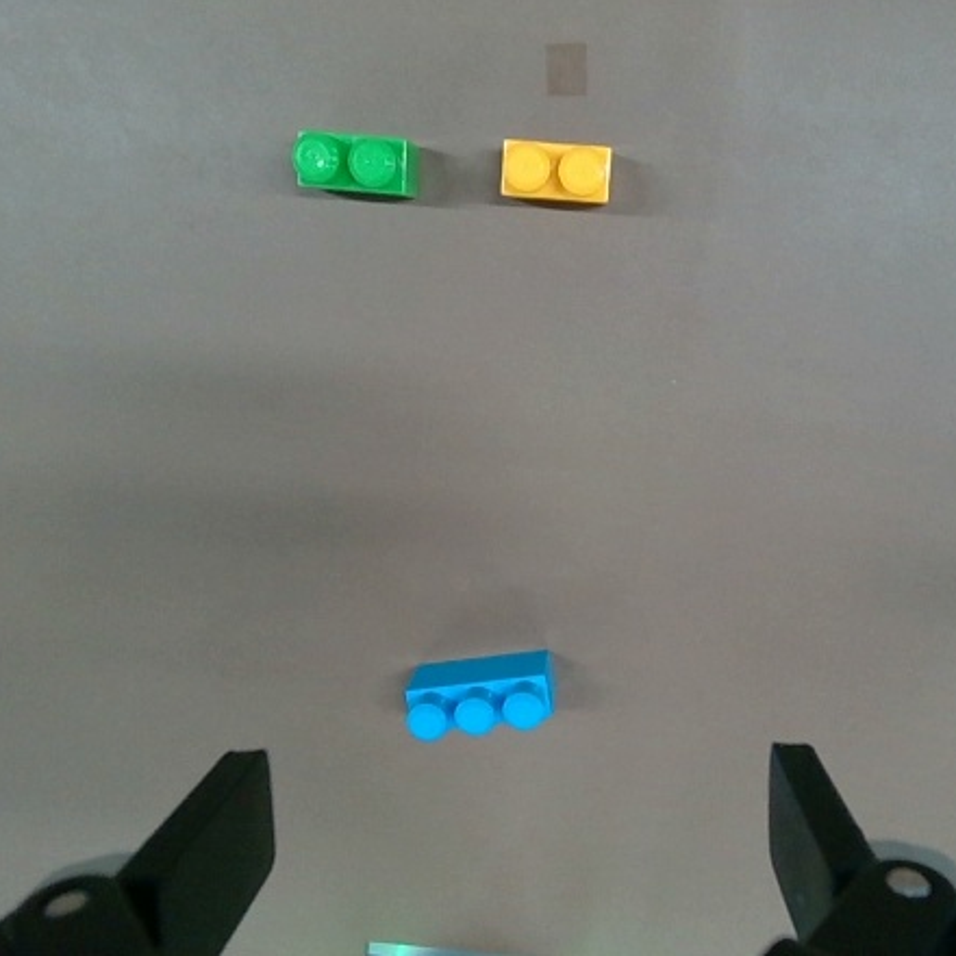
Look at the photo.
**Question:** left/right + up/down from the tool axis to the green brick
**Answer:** Getting the TCP in line with the green brick takes 126 mm to the left and 192 mm up.

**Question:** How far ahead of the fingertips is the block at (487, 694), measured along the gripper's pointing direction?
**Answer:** Only counting the approach direction, the block at (487, 694) is forward of the fingertip plane by 374 mm.

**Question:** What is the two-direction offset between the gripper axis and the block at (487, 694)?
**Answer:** The in-plane displacement from the gripper axis to the block at (487, 694) amounts to 49 mm to the left and 134 mm down.

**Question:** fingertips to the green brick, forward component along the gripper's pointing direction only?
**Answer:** To be level with the green brick, the gripper must still advance 320 mm.

